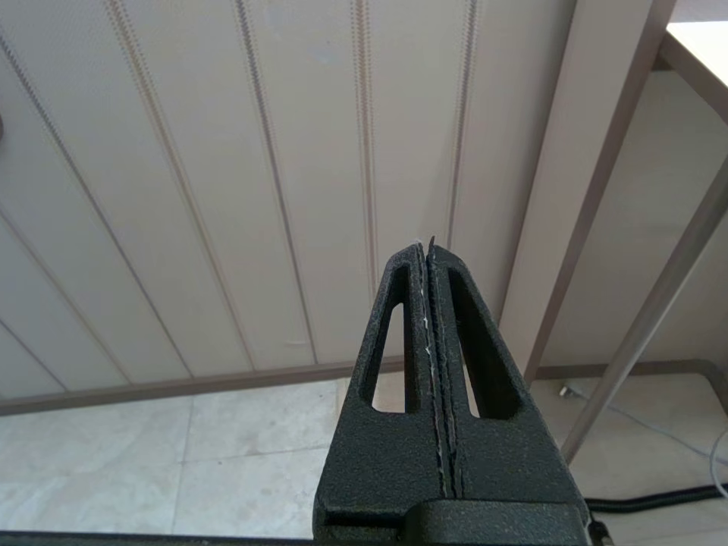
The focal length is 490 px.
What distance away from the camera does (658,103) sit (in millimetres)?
569

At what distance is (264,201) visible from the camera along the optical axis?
0.676 m

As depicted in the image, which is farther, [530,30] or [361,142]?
[361,142]

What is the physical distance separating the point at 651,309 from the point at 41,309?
0.845 metres

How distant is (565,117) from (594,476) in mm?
645

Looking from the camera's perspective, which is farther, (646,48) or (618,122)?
(618,122)

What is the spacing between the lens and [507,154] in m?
0.653

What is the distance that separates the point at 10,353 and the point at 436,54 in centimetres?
84.3

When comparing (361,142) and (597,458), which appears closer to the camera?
(361,142)

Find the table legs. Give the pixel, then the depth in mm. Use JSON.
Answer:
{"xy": [661, 303], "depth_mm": 426}

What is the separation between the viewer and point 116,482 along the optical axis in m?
0.876

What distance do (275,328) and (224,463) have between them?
0.258m

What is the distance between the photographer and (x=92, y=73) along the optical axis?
0.538 metres

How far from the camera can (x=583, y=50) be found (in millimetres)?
485

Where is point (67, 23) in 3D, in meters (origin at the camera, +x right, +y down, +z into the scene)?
(-0.295, -0.247, 0.502)

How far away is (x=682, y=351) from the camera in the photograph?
94.9cm

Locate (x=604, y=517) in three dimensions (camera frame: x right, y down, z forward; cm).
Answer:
(40.9, 41.6, 82.2)

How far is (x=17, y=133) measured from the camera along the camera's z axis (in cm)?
57.9
